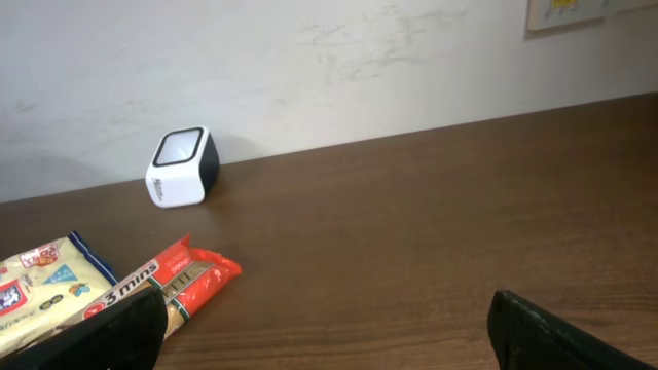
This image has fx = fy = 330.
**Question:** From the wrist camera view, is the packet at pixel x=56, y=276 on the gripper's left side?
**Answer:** yes

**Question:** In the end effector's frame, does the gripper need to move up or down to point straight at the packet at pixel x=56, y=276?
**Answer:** down

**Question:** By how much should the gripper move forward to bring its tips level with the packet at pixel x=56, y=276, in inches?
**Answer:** 8.5 inches

